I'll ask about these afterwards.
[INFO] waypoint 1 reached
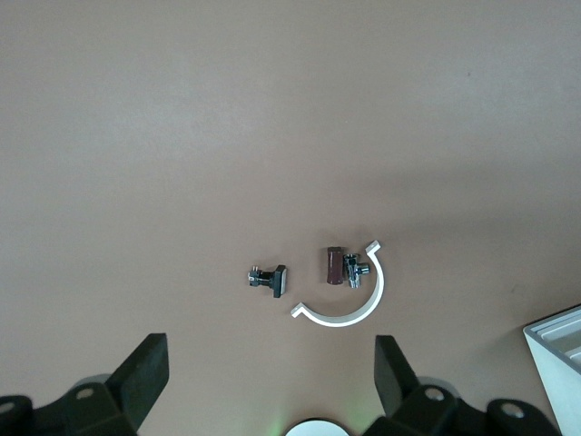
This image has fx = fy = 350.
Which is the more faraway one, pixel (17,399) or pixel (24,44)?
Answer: The farther one is pixel (24,44).
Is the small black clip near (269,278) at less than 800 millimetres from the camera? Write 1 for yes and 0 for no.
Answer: 1
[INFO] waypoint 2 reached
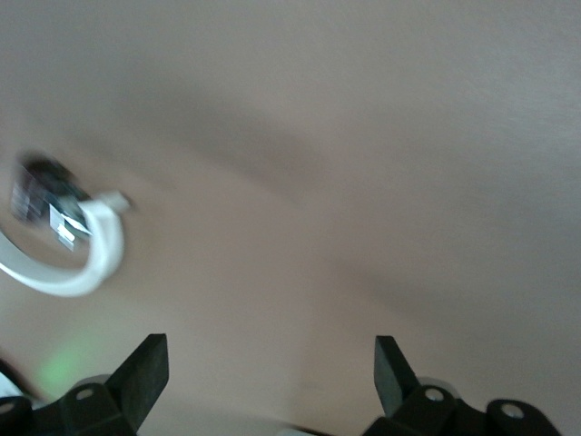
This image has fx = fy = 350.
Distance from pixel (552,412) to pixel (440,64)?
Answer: Estimated: 340 millimetres.
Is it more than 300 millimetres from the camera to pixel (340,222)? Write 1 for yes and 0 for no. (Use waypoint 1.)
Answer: 1
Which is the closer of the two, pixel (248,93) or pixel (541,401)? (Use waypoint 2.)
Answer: Pixel (248,93) is the nearer one.
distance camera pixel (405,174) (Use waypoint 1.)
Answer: Approximately 589 millimetres.
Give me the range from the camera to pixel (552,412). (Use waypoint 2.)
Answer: Somewhere near 333 millimetres.
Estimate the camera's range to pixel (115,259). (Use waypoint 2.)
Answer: Around 337 millimetres.
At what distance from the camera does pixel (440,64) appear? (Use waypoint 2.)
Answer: 218 millimetres, roughly.
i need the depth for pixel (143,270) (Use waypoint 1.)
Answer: I'd estimate 628 millimetres.
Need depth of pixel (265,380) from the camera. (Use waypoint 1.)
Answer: Depth: 676 millimetres.
